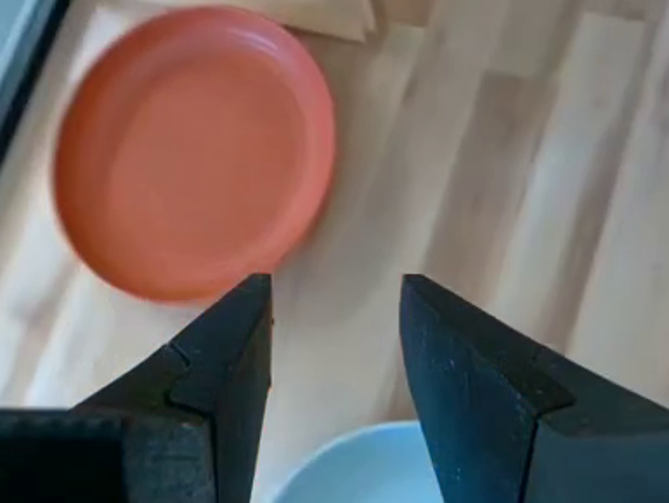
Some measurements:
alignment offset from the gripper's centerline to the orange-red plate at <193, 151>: Left by 7.8 cm / down by 4.3 cm
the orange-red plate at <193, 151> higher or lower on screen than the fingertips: Higher
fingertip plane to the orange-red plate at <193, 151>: 27.5 cm
